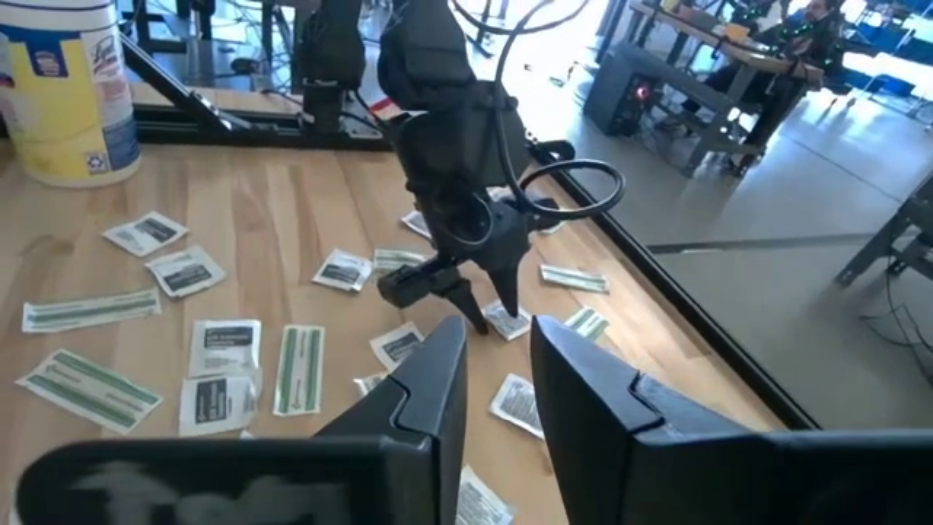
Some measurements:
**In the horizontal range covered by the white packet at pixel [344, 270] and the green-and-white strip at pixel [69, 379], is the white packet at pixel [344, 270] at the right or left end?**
Right

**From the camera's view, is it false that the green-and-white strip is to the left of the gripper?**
No

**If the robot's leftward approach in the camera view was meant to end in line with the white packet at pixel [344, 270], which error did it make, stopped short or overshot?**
Stopped short

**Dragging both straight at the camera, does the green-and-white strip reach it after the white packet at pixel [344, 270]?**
No

